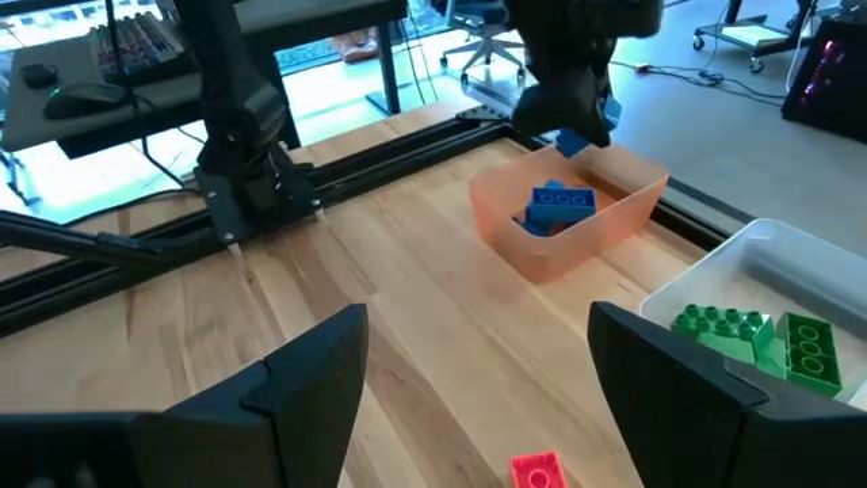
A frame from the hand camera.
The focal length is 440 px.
If a background remover erased everything farther away than the nearer of the blue block at [561, 205] and the red block at [539, 462], would the blue block at [561, 205] survive?

no

If a sonar at the camera pinged, whose echo would come back first, the red block at [539, 462] or the blue block at [561, 205]?

the red block

